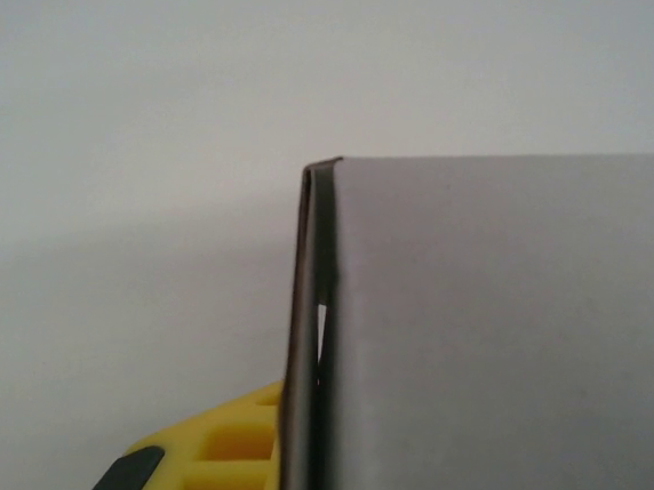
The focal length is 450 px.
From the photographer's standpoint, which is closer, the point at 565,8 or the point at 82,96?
the point at 82,96

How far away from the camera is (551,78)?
234 millimetres

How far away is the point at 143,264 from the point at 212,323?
0.121ft

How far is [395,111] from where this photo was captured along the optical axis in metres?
0.215

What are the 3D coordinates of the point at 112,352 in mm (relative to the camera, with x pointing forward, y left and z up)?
(142, 69, -34)

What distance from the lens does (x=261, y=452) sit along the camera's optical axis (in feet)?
0.240

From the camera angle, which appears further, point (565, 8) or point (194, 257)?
point (565, 8)

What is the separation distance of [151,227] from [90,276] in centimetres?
2.8

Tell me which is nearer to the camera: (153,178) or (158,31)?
(153,178)

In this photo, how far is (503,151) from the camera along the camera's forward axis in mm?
200

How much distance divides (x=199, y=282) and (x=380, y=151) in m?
0.097

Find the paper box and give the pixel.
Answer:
(508,326)

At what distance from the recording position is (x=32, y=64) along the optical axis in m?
0.234

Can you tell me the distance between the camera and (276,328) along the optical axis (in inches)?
5.85

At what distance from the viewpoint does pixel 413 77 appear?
0.762 feet

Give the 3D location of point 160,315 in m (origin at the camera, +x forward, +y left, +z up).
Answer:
(0.150, 0.056, -0.024)

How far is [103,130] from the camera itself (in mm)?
204
